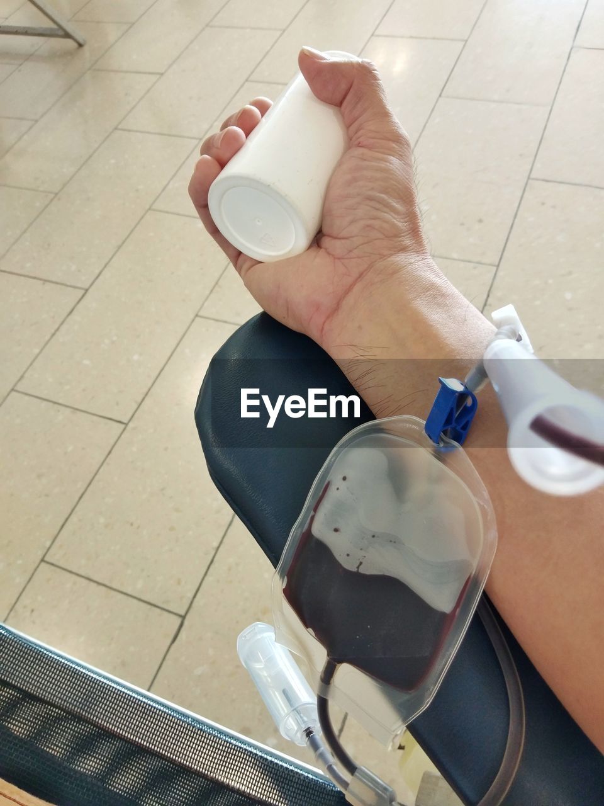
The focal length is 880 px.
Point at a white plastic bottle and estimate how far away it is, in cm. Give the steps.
Location: (280, 176)
Edges: (245, 252), (338, 52)
Size in the image = sqrt((338 - 245)^2 + (252 - 52)^2) = 221 px
Physical size: about 7.6 cm
Depth = focal length * physical size / size in the image = 880 * 7.6 / 221 = 30.3 cm
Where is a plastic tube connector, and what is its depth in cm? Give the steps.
Location: (279, 682)
Edges: (250, 626), (306, 742)
Size in the image = sqrt((306 - 250)^2 + (742 - 626)^2) = 129 px
Physical size: about 5.5 cm
Depth = focal length * physical size / size in the image = 880 * 5.5 / 129 = 37.5 cm
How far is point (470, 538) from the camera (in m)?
0.248
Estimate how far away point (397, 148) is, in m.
0.326
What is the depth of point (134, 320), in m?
0.516
